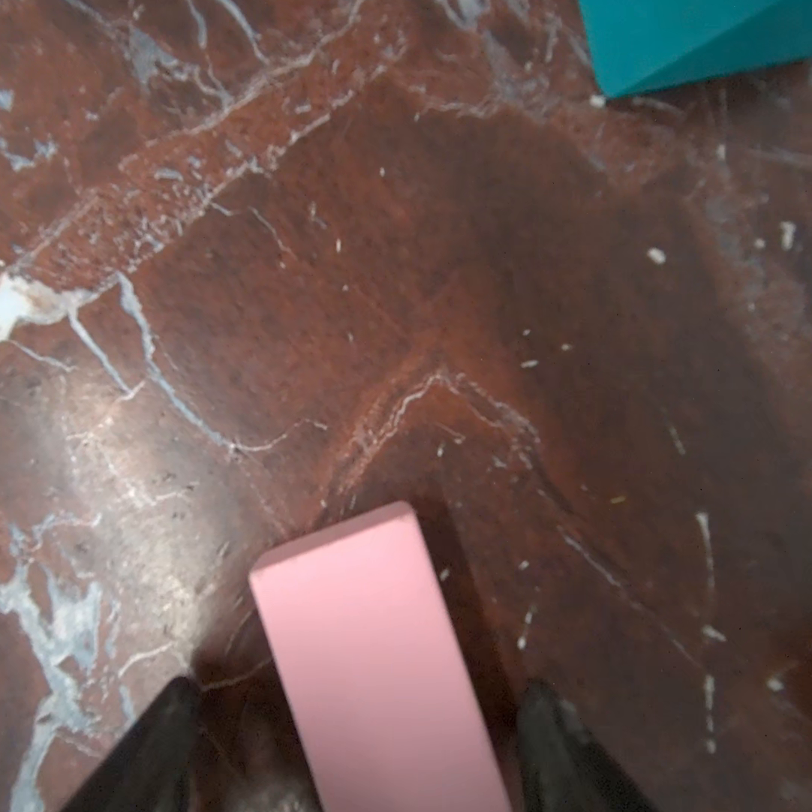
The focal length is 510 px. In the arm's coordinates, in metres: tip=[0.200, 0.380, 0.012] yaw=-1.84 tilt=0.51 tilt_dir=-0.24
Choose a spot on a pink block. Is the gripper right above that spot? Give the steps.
Pink block: pixel (352, 581)
Going straight down, the gripper lands at: (346, 701)
Offset right in the image ~ 0.001 m
Offset up in the image ~ 0.024 m
Image right, in the arm's axes = (cos(yaw), sin(yaw)) = (cos(-1.84), sin(-1.84)) = (-0.266, -0.964)
Image up, in the arm's axes = (-sin(yaw), cos(yaw)) = (0.964, -0.266)
Move = offset right * image right + offset up * image up = 0.001 * (-0.266, -0.964) + 0.024 * (0.964, -0.266) = (0.023, -0.007) m
Target = tip + move = (0.200, 0.380) + (0.023, -0.007) = (0.223, 0.373) m
Length of the move = sqrt(0.023**2 + (-0.007)**2) = 0.024 m
Lined up (within 0.02 m)? 0.024 >= 0.02, so no
